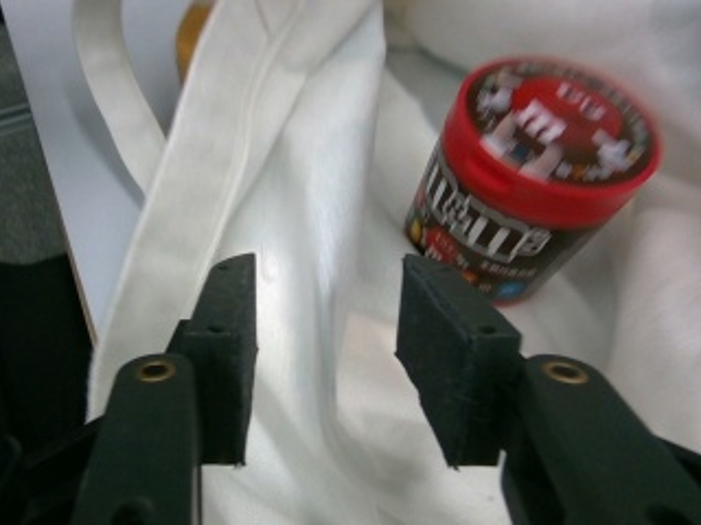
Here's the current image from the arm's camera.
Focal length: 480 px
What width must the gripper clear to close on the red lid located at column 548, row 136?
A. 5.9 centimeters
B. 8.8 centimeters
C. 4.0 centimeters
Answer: A
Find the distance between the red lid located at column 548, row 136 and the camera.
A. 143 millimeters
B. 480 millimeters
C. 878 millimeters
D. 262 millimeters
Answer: A
